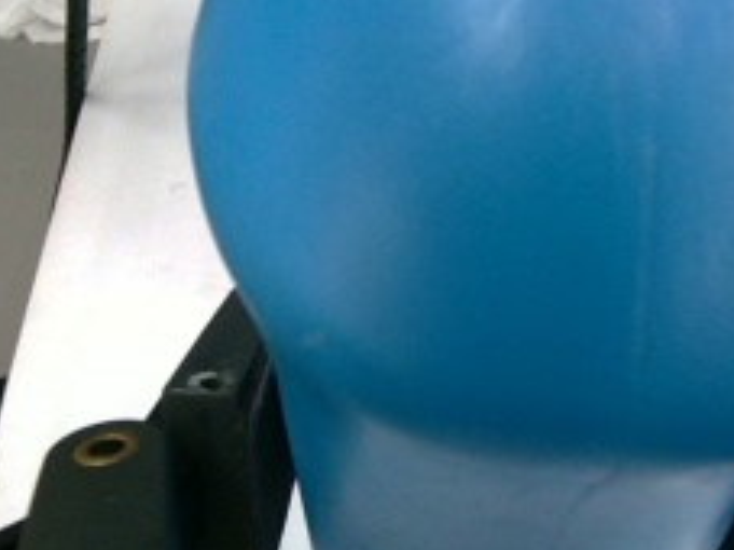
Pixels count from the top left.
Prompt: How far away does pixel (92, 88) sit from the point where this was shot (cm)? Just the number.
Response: 43.8

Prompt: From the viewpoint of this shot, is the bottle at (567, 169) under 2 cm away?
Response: no

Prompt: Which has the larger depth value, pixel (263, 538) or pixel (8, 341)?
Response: pixel (8, 341)

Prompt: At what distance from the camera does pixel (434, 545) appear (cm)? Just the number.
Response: 6.2

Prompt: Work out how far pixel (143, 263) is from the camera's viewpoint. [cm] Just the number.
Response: 33.6

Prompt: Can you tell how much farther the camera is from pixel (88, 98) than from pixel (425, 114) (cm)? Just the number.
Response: 38.7

